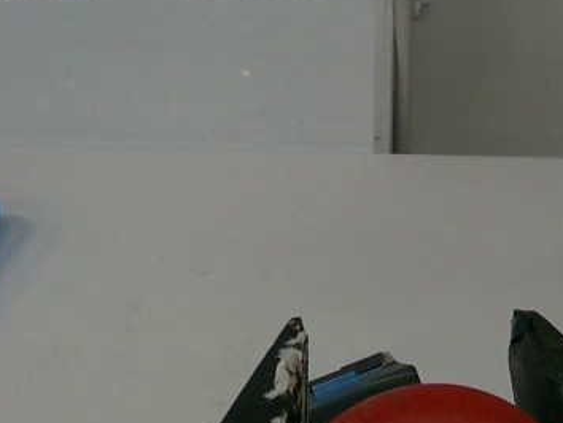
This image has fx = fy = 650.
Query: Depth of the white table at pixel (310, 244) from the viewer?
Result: Around 58.2 cm.
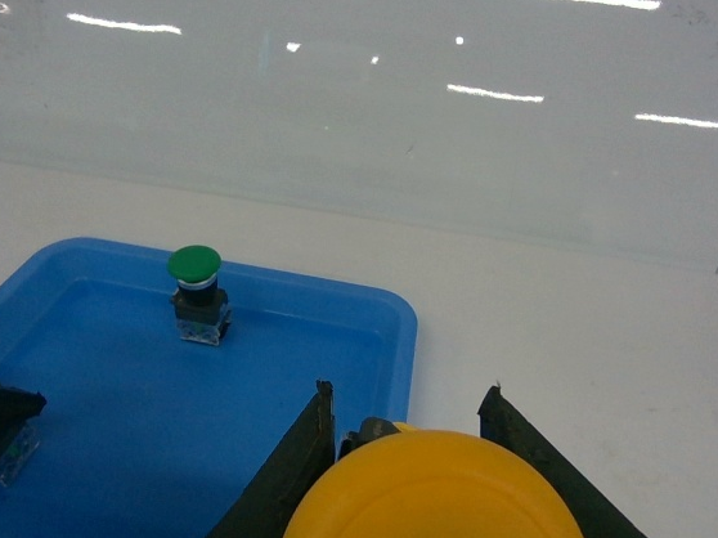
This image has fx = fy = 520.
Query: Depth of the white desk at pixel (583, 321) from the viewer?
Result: Around 47.6 cm.
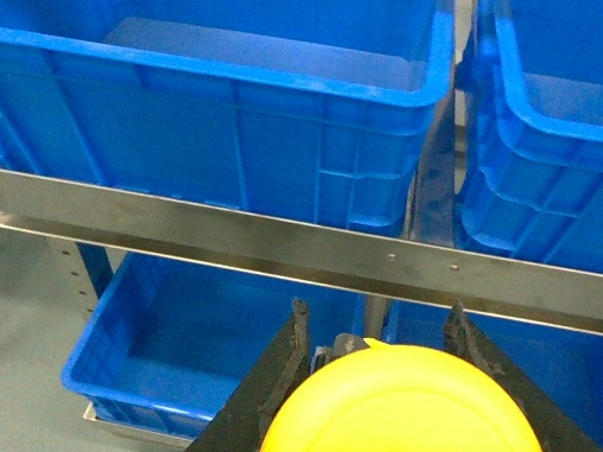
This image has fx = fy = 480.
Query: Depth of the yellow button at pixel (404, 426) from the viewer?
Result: Around 6.5 cm.
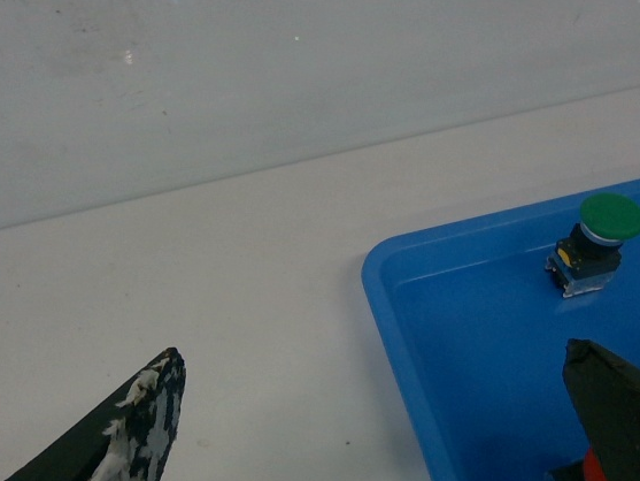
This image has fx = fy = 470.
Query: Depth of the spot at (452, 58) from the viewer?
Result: Around 46.6 cm.
